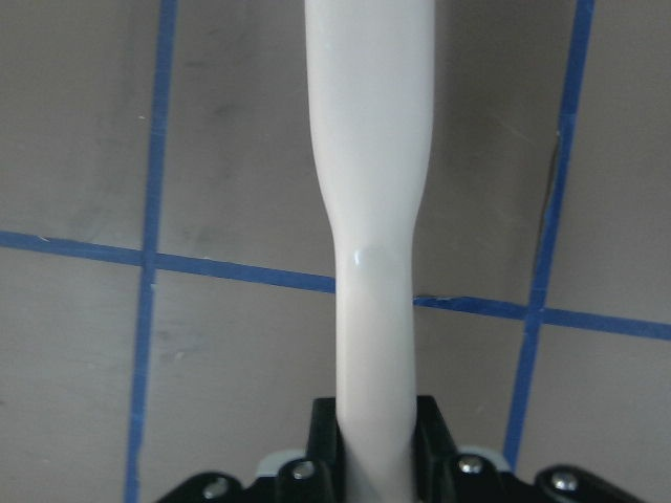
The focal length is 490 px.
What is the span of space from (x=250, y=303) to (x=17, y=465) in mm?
197

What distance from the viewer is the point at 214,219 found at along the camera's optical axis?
297 mm

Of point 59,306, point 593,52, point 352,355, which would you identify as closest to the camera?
point 352,355

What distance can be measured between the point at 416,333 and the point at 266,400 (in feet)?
0.340

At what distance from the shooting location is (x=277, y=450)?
1.023ft

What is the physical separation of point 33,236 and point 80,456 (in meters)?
0.148

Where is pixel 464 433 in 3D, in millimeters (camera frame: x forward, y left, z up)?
(303, -80, -112)

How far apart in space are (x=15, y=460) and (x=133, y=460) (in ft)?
0.271

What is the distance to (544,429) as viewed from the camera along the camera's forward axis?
0.982 ft

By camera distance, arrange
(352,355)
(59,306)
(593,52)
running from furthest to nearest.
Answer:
1. (59,306)
2. (593,52)
3. (352,355)

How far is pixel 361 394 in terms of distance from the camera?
0.142 metres

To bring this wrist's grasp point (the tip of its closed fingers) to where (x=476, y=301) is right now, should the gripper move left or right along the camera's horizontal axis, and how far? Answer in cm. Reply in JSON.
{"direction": "right", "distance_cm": 7.2}

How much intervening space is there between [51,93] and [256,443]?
0.251 m

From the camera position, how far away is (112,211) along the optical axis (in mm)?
300

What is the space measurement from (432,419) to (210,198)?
0.667 ft

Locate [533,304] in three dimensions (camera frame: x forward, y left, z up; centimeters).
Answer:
(29.0, -11.7, -3.1)

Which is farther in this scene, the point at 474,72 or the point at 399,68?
the point at 474,72

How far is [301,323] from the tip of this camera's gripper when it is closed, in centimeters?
14.5

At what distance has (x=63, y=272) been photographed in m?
0.306

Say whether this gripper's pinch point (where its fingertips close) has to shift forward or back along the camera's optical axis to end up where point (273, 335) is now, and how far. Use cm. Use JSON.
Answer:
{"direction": "forward", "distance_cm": 14.2}

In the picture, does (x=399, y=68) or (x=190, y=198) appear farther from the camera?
(x=190, y=198)

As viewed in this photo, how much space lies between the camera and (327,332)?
301 millimetres

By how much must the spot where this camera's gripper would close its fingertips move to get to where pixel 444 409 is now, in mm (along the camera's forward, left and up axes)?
(141, -54, -39)

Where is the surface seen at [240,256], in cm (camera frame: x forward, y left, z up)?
(29.8, 5.9, -0.2)

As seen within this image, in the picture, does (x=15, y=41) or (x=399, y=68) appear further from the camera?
(x=15, y=41)

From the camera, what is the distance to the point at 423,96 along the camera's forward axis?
0.163m

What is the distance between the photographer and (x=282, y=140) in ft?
0.947
